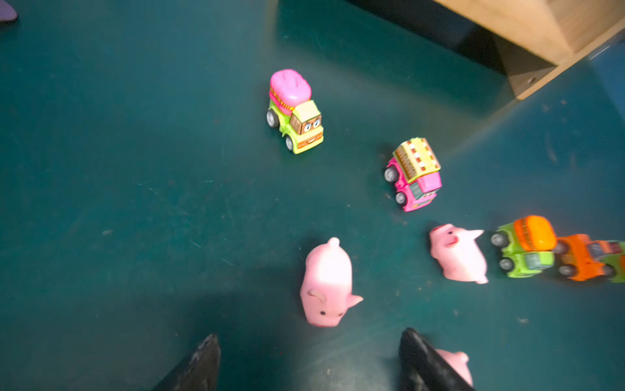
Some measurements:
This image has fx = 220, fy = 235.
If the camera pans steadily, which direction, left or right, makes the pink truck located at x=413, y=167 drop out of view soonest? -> Left.
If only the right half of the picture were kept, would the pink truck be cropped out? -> No.
